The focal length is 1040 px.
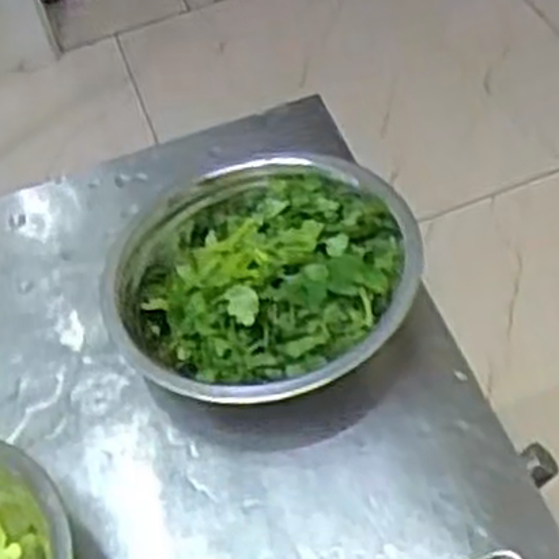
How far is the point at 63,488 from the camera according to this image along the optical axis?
1.850 ft

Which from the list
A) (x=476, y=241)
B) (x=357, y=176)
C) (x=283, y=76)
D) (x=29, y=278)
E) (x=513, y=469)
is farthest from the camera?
(x=283, y=76)

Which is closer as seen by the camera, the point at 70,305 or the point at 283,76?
the point at 70,305

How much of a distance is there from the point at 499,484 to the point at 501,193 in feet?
3.95

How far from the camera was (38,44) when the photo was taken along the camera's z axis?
2.09m

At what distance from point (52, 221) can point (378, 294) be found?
24.2cm

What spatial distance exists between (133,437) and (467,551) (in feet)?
0.62

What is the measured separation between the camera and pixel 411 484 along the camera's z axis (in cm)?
53.2

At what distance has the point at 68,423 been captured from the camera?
591 millimetres

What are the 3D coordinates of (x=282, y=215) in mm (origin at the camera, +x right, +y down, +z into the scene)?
(2, -37, 602)

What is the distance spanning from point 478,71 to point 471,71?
1.3cm

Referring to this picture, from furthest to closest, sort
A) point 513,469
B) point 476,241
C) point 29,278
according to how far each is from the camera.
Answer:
point 476,241 → point 29,278 → point 513,469

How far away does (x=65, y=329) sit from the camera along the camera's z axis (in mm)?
627

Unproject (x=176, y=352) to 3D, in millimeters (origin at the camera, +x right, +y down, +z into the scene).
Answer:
(-58, 40, 589)

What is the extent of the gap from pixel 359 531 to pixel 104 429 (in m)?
0.16

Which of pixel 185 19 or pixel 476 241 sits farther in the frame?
pixel 185 19

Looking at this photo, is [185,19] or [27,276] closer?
[27,276]

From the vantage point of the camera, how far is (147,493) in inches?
21.77

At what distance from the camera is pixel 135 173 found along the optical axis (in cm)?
71.4

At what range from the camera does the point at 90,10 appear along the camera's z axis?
2.15m

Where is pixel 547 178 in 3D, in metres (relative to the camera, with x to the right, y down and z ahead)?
(0.442, -0.166, 1.688)

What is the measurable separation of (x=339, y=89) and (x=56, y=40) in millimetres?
611

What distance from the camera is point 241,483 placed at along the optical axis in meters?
0.54
